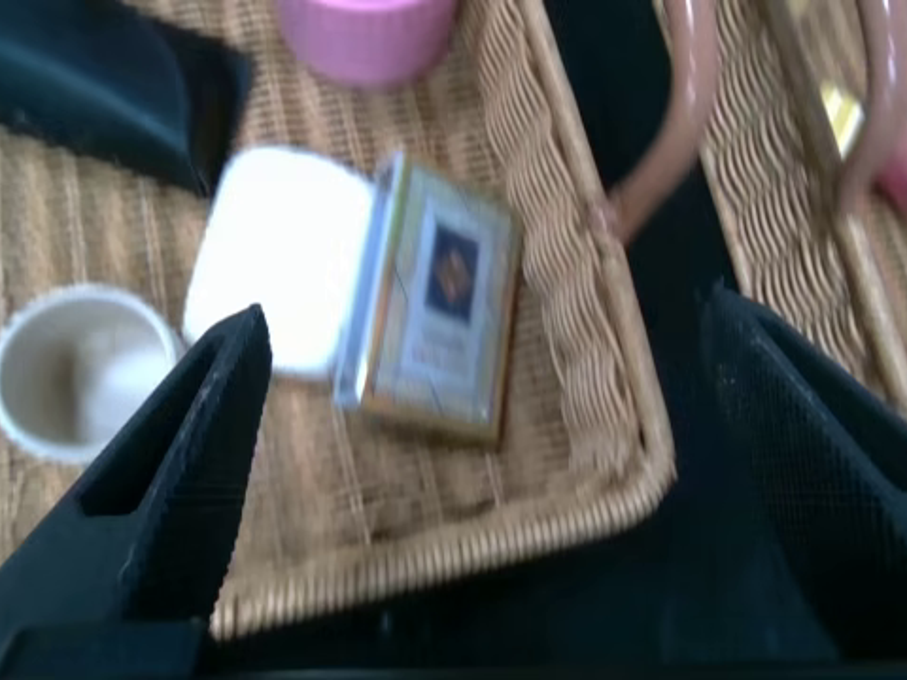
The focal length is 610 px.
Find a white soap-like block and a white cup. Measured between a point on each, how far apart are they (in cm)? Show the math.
White soap-like block: at (278, 261), depth ≈ 22.0 cm
White cup: at (89, 348), depth ≈ 22.2 cm
Gap across the image ≈ 7.7 cm
Depth gap = 22.2 - 22.0 = 0.2 cm
Total distance = sqrt(gap across the image^2 + depth gap^2) = sqrt(7.7^2 + 0.2^2) = 7.7 cm
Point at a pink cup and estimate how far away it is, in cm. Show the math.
Pixel: (369, 44)
Opposite edges: (288, 43), (448, 43)
Span in the image = 448 - 288 = 160 px
Actual span ≈ 7.1 cm
Depth = focal length * actual span / span in the image = 610 * 7.1 / 160 = 27.1 cm
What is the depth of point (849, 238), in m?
0.228
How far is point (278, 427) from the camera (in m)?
0.236
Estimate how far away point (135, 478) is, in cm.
8.5
